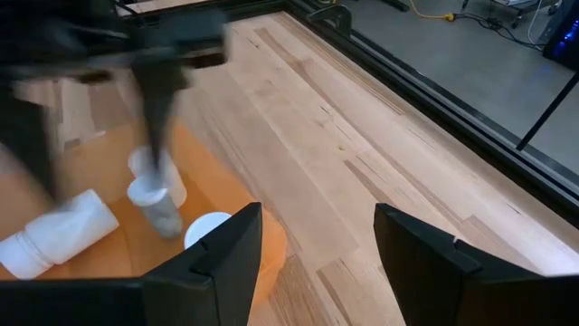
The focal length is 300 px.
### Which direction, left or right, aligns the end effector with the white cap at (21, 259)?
Easy: left.

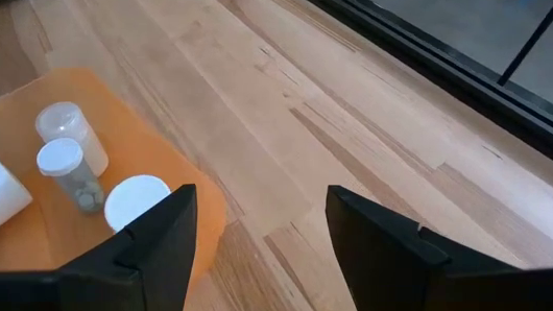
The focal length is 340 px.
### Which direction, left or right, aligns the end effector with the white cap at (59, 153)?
Easy: left.

